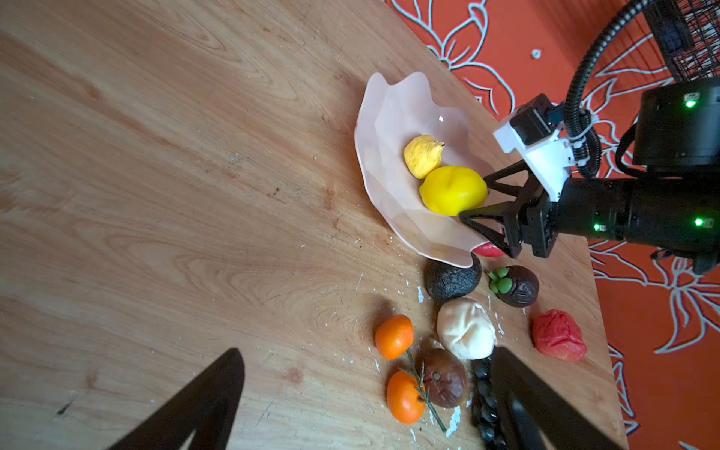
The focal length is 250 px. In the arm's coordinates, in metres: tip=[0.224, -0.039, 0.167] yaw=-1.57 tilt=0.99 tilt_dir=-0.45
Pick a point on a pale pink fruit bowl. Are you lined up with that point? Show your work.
Pale pink fruit bowl: pixel (374, 117)
Going straight down, the gripper lands at: (264, 341)
Offset right in the image ≈ 0.093 m
Offset up in the image ≈ 0.242 m
Image right, in the arm's axes = (cos(yaw), sin(yaw)) = (cos(-1.57), sin(-1.57)) = (0.001, -1.000)
Image up, in the arm's axes = (-sin(yaw), cos(yaw)) = (1.000, 0.001)
Move = offset right × image right + offset up × image up = 0.093 × (0.001, -1.000) + 0.242 × (1.000, 0.001) = (0.242, -0.093) m
New position = tip + move = (0.224, -0.039) + (0.242, -0.093) = (0.466, -0.132) m
Distance to move = √(0.242² + (-0.093)²) = 0.259 m
Lined up (within 0.02 m)? 0.259 ≥ 0.02, so no
